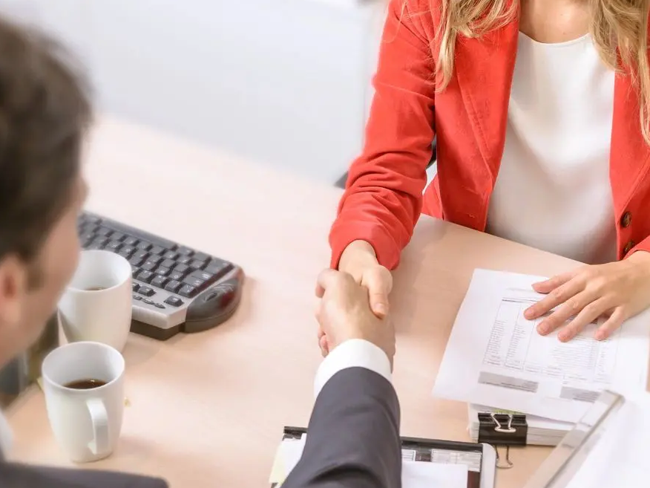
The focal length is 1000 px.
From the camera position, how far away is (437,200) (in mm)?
1450

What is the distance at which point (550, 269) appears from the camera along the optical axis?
3.87 ft

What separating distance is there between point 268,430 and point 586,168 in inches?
24.7

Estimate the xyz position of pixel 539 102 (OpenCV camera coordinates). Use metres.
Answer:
(0.28, -0.19, 1.33)

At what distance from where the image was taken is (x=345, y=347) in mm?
906

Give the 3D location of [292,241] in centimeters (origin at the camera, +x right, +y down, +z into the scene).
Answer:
(-4, 0, 123)

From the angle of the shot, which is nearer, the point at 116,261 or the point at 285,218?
the point at 116,261

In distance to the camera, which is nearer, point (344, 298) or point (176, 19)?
point (344, 298)

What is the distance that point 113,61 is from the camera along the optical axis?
2.75m

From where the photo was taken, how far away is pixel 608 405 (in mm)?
938

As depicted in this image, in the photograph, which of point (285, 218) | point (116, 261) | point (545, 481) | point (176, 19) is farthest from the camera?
point (176, 19)

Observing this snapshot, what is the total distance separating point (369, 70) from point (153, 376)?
151cm

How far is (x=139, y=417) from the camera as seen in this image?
3.12 ft

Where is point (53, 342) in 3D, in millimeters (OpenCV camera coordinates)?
(-273, 99, 1000)

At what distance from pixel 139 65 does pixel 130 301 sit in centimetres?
183

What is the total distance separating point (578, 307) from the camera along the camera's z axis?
3.58 feet

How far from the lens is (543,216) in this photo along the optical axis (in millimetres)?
1395

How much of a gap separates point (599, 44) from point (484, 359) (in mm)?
467

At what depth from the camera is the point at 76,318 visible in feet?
3.23

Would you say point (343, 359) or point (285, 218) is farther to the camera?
point (285, 218)

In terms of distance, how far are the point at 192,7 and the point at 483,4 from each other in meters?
1.38

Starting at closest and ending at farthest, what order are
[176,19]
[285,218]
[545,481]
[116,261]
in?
[545,481], [116,261], [285,218], [176,19]

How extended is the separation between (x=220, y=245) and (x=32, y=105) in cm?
65
